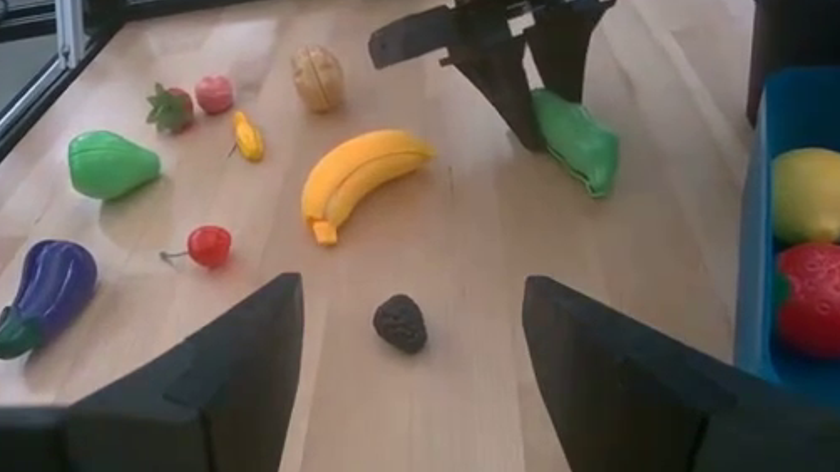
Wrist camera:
1. Please report the distance between the fingertips and the yellow lemon @ (822, 194). (Unit: metres) Digits only.
0.229
2. Along the gripper's forward direction, how far do the fingertips have left to the red strawberry @ (835, 300) (metres)? Digits only.
0.082
3. The red strawberry @ (835, 300) - right of the hand or not? (yes/no)
Yes
